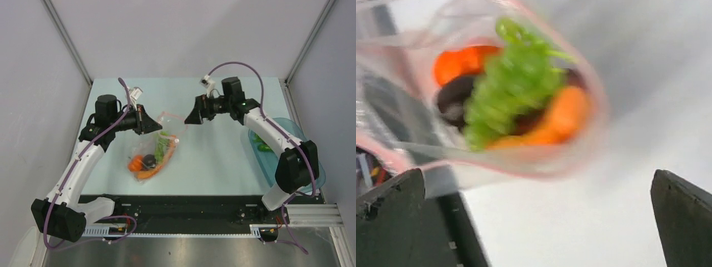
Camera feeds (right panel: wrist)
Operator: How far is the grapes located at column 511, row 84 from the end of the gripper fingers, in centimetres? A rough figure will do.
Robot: Around 17 centimetres to the grapes located at column 511, row 84.
